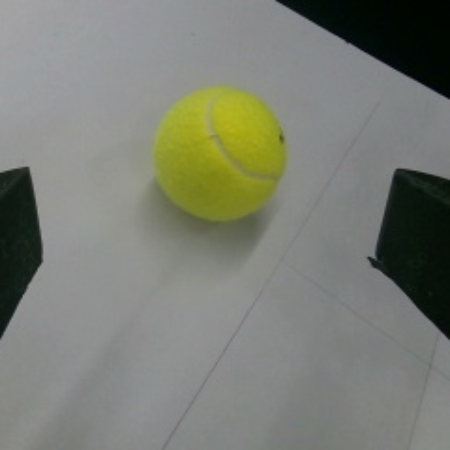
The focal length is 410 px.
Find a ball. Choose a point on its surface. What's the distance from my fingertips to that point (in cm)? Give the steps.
Where the fingertips would meet: at (201, 207), depth ~ 10.8 cm
Ball: at (218, 152), depth ~ 17.8 cm
Forward = object depth - fingertip depth = 17.8 - 10.8 = 7.0 cm
Right of the fingertips ~ 1.1 cm
Down from the fingertips ~ -2.7 cm
Total distance = sqrt(forward**2 + right**2 + down**2) = sqrt(7.0**2 + 1.1**2 + (-2.7)**2) = 7.6 cm
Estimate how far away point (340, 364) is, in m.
0.20
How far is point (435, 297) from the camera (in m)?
0.08
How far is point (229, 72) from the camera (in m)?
0.31
